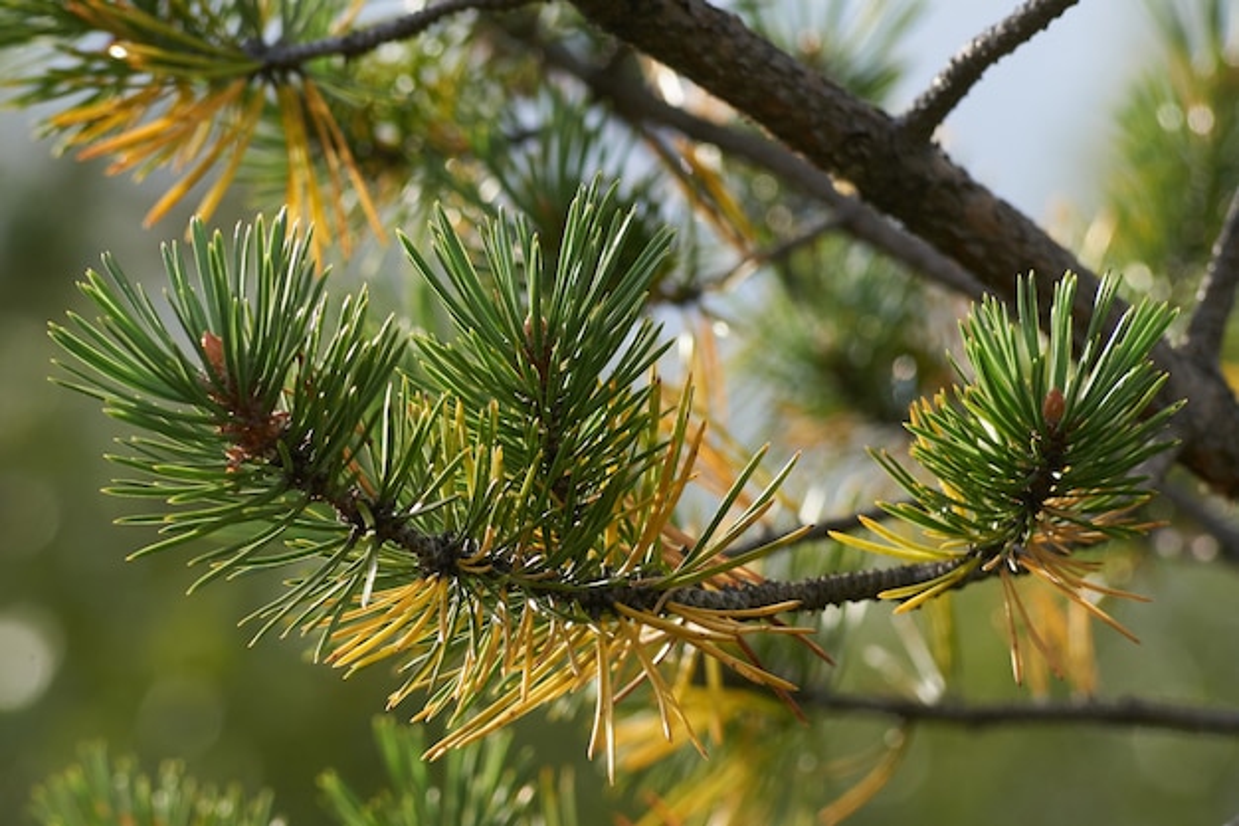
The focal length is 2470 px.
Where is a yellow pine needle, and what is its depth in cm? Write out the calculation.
Location: (341, 155)
Endpoints: (305, 82), (381, 236)
Apparent size = √((381 - 305)² + (236 - 82)²) = 172 px
Actual size ≈ 5.0 cm
Distance from the camera = focal length × actual size / apparent size = 2470 × 5.0 / 172 = 71.8 cm
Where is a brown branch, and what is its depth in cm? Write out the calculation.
Location: (766, 161)
Endpoints: (525, 42), (980, 284)
Apparent size = √((980 - 525)² + (284 - 42)²) = 515 px
Actual size ≈ 15.6 cm
Distance from the camera = focal length × actual size / apparent size = 2470 × 15.6 / 515 = 74.8 cm
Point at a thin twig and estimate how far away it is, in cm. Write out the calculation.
Location: (810, 531)
Endpoints: (727, 551), (889, 514)
Apparent size = √((889 - 727)² + (551 - 514)²) = 166 px
Actual size ≈ 4.2 cm
Distance from the camera = focal length × actual size / apparent size = 2470 × 4.2 / 166 = 62.5 cm
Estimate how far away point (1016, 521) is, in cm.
50.7
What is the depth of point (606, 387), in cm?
50.3
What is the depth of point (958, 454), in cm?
50.2
